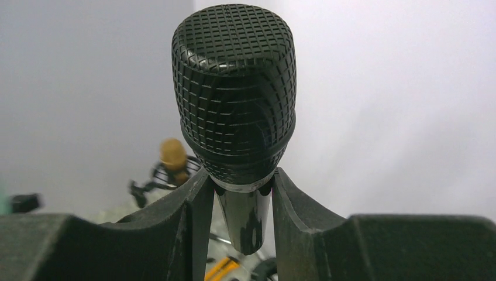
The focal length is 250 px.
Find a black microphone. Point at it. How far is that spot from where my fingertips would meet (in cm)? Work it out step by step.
Where the fingertips would meet: pixel (242, 171), depth ≈ 14.9 cm
Black microphone: pixel (234, 64), depth ≈ 7.0 cm
Forward = object depth − fingertip depth = 7.0 − 14.9 = -7.9 cm
Right of the fingertips ≈ 0.1 cm
Down from the fingertips ≈ -3.9 cm
Total distance = √(forward² + right² + down²) = √((-7.9)² + 0.1² + (-3.9)²) = 8.8 cm
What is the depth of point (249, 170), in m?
0.099
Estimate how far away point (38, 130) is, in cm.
58.3
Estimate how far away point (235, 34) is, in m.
0.078
